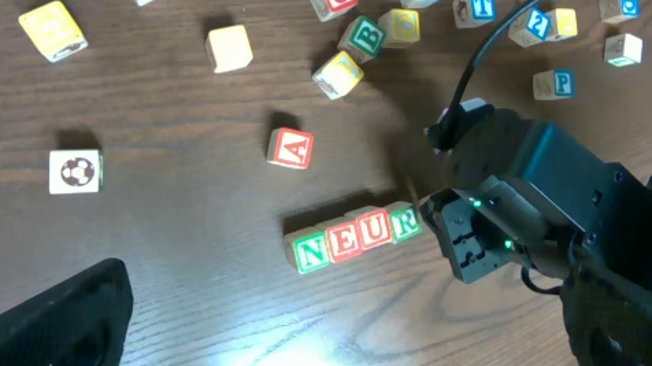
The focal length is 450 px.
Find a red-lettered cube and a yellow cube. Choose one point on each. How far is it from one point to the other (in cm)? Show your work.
Red-lettered cube: at (289, 152), depth ≈ 37.4 cm
Yellow cube: at (399, 22), depth ≈ 42.2 cm
Offset across the image ≈ 15.5 cm
Depth offset = 42.2 - 37.4 = 4.8 cm
Total distance = sqrt(offset across the image^2 + depth offset^2) = sqrt(15.5^2 + 4.8^2) = 16.2 cm
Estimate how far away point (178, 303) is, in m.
0.362
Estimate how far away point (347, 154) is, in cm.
42.7
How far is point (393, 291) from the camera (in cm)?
43.5
